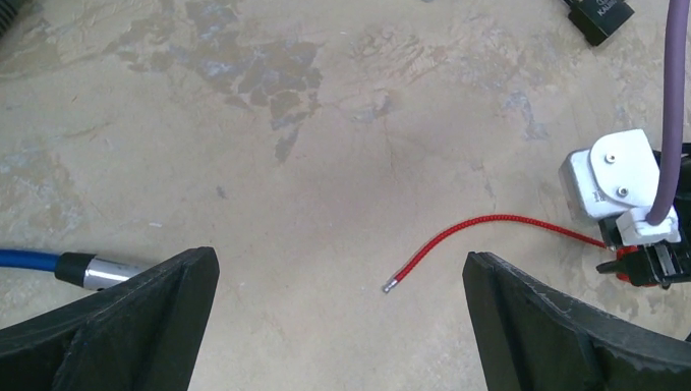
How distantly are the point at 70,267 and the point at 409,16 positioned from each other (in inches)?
14.06

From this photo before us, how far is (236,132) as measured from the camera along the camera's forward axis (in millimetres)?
367

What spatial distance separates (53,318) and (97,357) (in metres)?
0.014

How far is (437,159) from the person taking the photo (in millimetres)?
399

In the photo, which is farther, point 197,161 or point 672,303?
point 672,303

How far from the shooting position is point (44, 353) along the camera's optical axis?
69 mm

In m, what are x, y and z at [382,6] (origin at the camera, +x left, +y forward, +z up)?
(-0.036, 0.423, 0.184)

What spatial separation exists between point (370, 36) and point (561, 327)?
1.238 feet

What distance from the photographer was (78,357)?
7.7 centimetres

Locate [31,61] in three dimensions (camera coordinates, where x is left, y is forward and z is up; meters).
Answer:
(0.245, 0.346, 0.104)

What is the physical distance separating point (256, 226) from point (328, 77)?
14.7 centimetres

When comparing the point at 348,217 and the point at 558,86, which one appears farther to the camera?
the point at 558,86

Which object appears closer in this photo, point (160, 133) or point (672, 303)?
point (160, 133)

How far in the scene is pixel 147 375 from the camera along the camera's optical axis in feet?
0.334

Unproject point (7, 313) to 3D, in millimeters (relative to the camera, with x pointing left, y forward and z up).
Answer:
(230, 307, -80)

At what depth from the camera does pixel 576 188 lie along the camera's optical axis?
238mm

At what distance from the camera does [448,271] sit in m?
0.377

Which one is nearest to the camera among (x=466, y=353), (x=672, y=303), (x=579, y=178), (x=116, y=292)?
(x=116, y=292)

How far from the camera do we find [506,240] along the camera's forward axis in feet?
1.296

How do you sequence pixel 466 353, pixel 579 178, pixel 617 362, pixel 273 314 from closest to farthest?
pixel 617 362, pixel 579 178, pixel 273 314, pixel 466 353

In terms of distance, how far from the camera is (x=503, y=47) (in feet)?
1.450

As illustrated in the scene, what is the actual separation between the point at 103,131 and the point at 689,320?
1.831 feet

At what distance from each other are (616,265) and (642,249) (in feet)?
0.264
